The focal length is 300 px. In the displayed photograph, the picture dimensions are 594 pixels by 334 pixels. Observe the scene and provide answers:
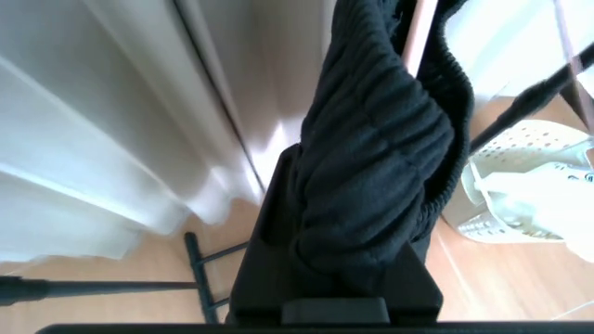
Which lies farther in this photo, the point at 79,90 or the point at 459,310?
the point at 459,310

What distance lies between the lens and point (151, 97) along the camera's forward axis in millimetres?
594

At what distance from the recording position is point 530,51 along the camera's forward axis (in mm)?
1029

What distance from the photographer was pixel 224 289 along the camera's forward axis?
3.848ft

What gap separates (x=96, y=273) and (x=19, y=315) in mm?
294

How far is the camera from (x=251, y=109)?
72.8 centimetres

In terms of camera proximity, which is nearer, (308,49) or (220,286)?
(308,49)

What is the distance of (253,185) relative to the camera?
1060 mm

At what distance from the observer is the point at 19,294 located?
1.202 feet

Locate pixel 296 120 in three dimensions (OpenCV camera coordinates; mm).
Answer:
(12, -142, 879)

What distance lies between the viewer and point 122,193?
0.804 m

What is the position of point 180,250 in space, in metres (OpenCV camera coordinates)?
(-0.457, 0.330, 1.240)

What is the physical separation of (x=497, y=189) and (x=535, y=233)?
8.94 inches

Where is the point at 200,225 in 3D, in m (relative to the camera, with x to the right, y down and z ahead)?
(-0.387, 0.237, 1.273)

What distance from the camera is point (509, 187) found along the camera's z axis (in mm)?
1065

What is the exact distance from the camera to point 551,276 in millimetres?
1140

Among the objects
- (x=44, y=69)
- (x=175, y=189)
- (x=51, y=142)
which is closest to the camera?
(x=44, y=69)

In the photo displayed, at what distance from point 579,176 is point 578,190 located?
0.195ft

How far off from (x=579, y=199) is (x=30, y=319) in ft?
6.319

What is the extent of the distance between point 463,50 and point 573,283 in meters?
0.993

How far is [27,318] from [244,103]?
124.7 centimetres

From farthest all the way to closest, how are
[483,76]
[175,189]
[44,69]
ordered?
[483,76], [175,189], [44,69]

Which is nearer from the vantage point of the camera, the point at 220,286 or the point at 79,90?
the point at 79,90
